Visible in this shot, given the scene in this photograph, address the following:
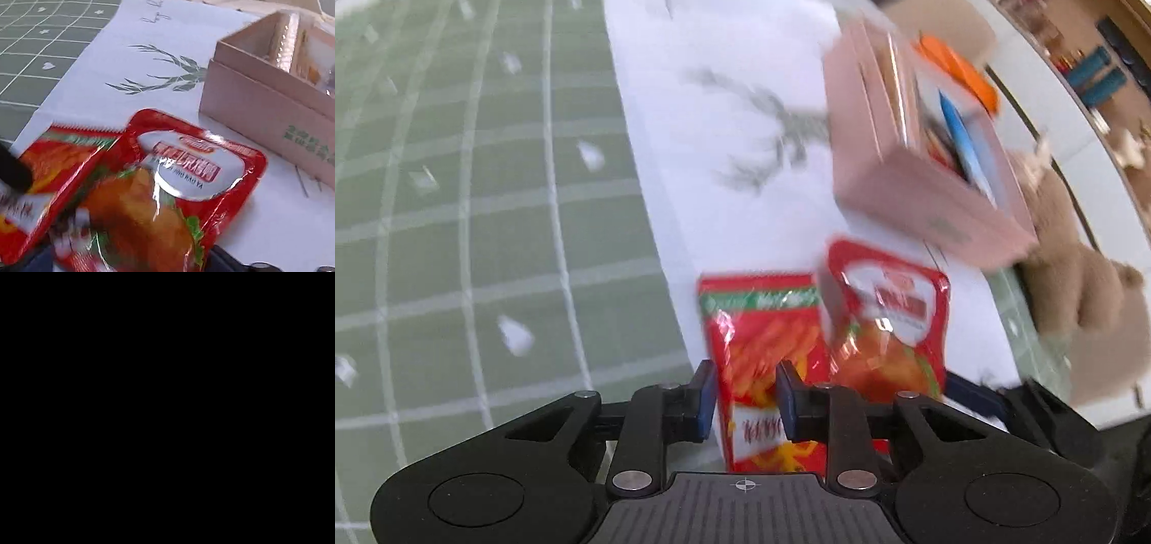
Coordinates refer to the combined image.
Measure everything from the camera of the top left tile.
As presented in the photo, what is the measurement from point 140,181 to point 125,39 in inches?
10.25

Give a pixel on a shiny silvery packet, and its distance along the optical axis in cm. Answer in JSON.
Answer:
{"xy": [286, 40], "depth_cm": 28.4}

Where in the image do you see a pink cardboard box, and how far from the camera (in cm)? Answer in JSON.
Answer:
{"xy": [318, 141], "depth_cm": 21.2}

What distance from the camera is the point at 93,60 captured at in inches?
12.54

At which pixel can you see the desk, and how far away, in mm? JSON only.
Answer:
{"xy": [164, 34], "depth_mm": 399}

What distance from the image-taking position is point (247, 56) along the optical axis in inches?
8.58

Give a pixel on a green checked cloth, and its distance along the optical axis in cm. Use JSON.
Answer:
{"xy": [24, 30], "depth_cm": 38.1}

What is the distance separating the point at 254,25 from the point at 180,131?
0.165 m

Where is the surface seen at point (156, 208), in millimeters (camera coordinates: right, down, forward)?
(-5, 34, 145)

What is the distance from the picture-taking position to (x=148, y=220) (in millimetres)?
142

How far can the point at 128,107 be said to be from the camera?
0.851ft

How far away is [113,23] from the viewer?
0.414 m

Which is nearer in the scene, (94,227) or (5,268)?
(5,268)

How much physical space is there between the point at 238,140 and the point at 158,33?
0.724ft

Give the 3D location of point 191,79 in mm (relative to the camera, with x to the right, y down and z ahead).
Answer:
(25, -57, 310)

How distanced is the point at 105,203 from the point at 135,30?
30.5 centimetres

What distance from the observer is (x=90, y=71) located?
0.985ft

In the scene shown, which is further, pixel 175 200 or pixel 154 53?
pixel 154 53

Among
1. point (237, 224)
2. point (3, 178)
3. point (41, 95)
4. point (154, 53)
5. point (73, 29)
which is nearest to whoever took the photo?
point (3, 178)

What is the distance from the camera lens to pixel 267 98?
0.222 meters

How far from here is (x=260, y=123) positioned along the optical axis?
23.5cm
